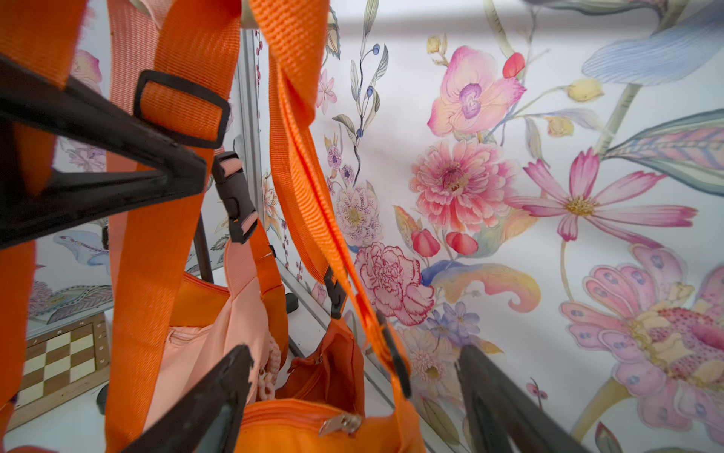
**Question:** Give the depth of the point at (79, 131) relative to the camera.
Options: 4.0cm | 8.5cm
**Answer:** 8.5cm

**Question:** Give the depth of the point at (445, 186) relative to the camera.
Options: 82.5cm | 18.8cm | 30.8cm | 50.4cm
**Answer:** 30.8cm

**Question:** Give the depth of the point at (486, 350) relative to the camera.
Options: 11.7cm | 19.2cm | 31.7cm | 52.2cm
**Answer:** 31.7cm

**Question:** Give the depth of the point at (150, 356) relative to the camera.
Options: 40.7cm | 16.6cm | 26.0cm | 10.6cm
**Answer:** 16.6cm

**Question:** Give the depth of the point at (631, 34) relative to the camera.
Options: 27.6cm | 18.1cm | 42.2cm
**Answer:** 18.1cm

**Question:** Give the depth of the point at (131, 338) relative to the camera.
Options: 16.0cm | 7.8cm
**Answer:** 16.0cm

